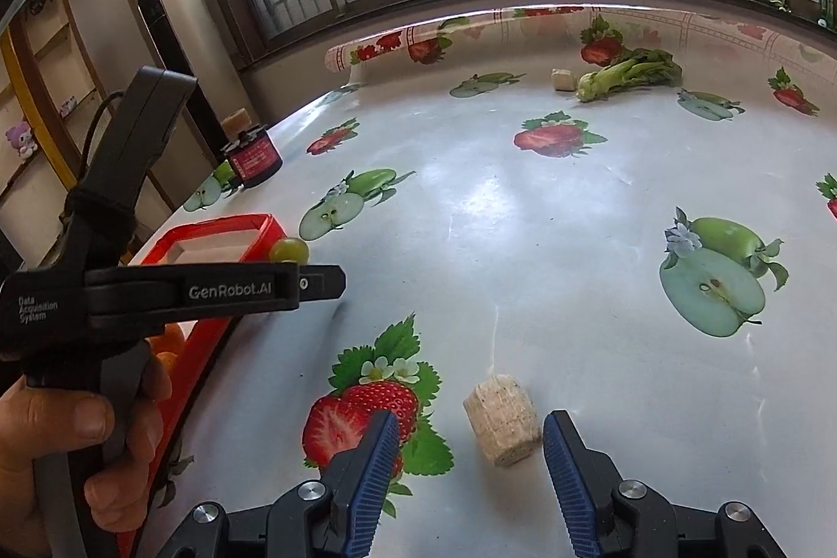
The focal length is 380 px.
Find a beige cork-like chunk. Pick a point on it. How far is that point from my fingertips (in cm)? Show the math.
Where the fingertips would meet: pixel (471, 425), depth ≈ 12.9 cm
Beige cork-like chunk: pixel (503, 419), depth ≈ 12.2 cm
Forward = object depth - fingertip depth = 12.2 - 12.9 = -0.7 cm
Right of the fingertips ≈ 1.1 cm
Down from the fingertips ≈ -0.4 cm
Total distance = √(forward² + right² + down²) = √((-0.7)² + 1.1² + (-0.4)²) = 1.4 cm
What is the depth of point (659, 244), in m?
0.18
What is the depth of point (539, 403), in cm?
14.7
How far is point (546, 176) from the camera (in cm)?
23.8
